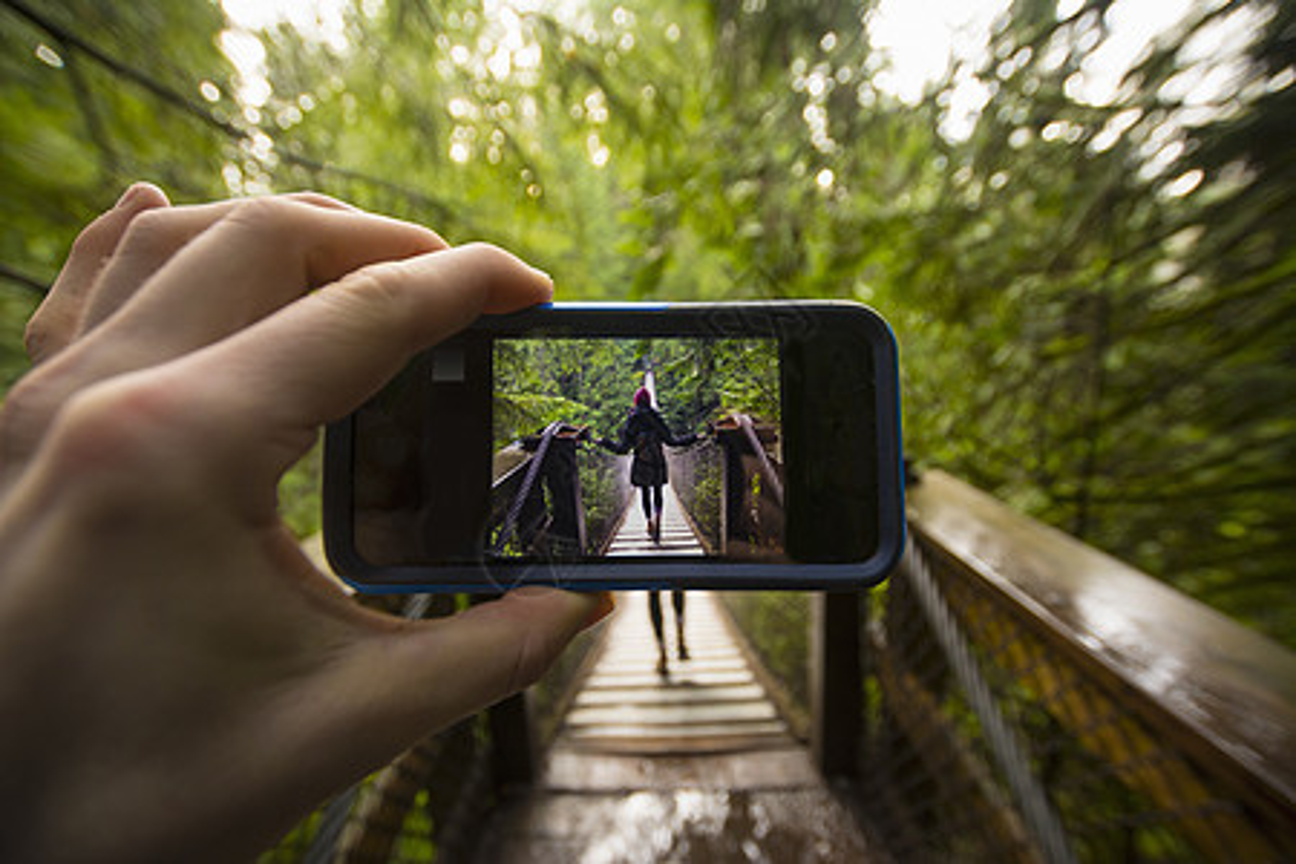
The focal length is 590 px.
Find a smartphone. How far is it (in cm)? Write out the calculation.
Location: (629, 453)
Edge pixels: (324, 488), (900, 430)
Size in pixels = √((900 − 324)² + (488 − 430)²) = 579 px
Real size ≈ 12.8 cm
Depth = focal length × real size ÷ size in pixels = 590 × 12.8 ÷ 579 = 13.0 cm
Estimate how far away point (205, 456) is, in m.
0.083
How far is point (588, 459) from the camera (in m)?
0.133
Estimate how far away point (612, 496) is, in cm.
13.1
